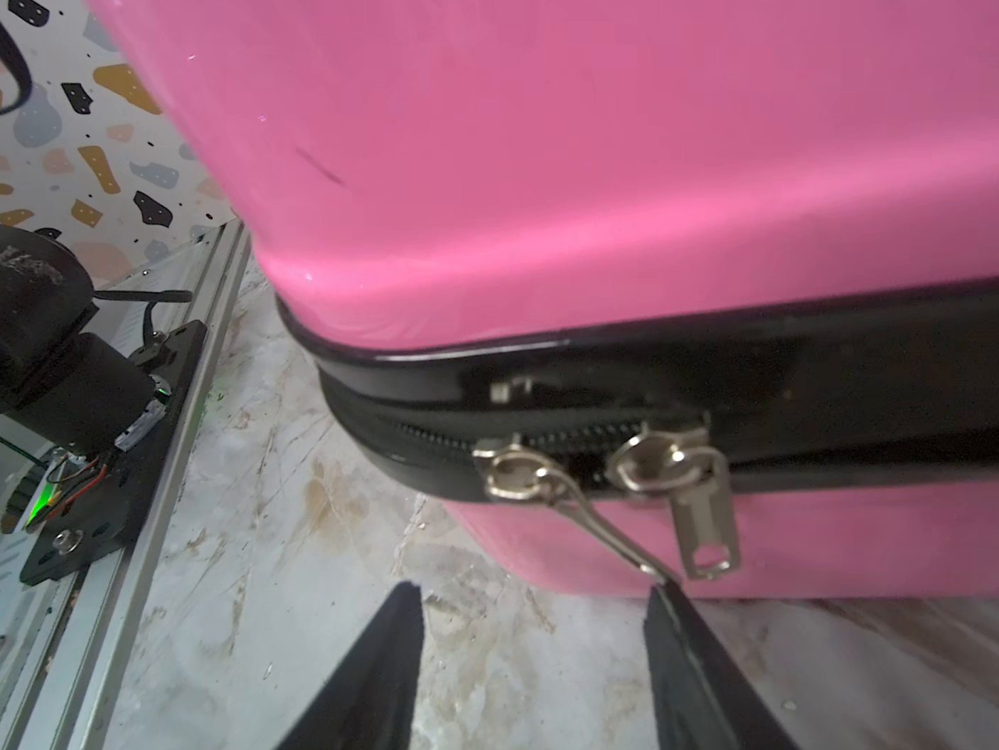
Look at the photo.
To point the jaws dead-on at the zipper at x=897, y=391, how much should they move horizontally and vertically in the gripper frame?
Shift 4.8 centimetres to the right and 5.3 centimetres up.
